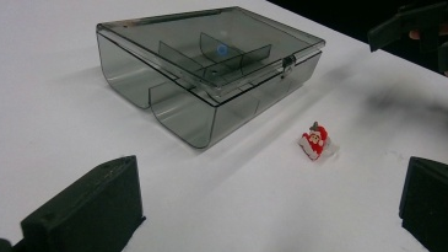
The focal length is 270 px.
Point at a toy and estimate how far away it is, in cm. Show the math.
Position in the image: (317, 140)
Opposite edges: (305, 151), (326, 130)
Span in pixels = √((326 − 305)² + (151 − 130)²) = 30 px
Physical span ≈ 2.4 cm
Distance = focal length × physical span ÷ span in pixels = 270 × 2.4 ÷ 30 = 21.6 cm
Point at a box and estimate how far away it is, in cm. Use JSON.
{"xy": [209, 68], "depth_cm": 24.2}
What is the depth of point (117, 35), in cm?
19.4
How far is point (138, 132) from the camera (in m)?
0.20
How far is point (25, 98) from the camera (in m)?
0.20
